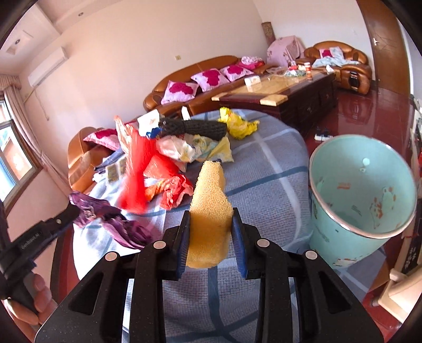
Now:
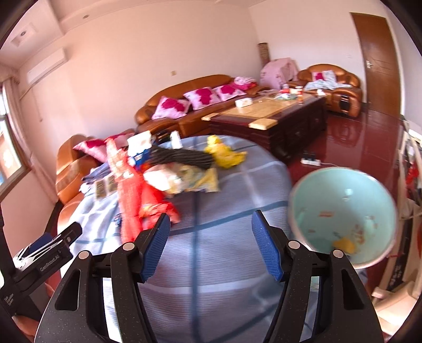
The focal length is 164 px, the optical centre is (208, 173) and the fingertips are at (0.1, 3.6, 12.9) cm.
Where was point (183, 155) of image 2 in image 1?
[195, 124]
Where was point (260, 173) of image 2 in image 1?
[275, 141]
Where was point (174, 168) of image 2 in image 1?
[186, 139]
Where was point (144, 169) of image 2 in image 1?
[155, 141]
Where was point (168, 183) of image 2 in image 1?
[180, 151]
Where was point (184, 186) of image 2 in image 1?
[197, 155]
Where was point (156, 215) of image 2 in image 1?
[169, 190]
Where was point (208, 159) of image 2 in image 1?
[221, 128]
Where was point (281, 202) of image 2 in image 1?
[301, 168]
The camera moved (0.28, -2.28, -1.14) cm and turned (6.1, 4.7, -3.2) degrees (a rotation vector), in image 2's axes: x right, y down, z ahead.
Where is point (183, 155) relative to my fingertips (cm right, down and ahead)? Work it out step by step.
In image 1: (195, 124)
Lens distortion: too large to triangulate
Depth by eye: about 28.5 cm
Right of the camera = (x - centre x) * depth / focal length = (183 - 208) * 28.5 / 164 = -4.3 cm
Down from the camera = (y - centre y) * depth / focal length = (155 - 173) * 28.5 / 164 = -3.1 cm
Offset = (right, down, depth) - fingertips = (-4.3, -3.1, 28.5) - (0.1, 3.6, 12.9) = (-4.4, -6.7, 15.6) cm
Between the fingers? no
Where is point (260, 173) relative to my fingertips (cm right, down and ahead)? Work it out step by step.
In image 1: (275, 141)
Lens distortion: too large to triangulate
Depth by eye: about 29.7 cm
Right of the camera: about 9.7 cm
Down from the camera: about 0.0 cm
Offset = (right, down, depth) - fingertips = (9.7, 0.0, 29.7) - (0.1, 3.6, 12.9) = (9.6, -3.6, 16.8) cm
Between the fingers? no
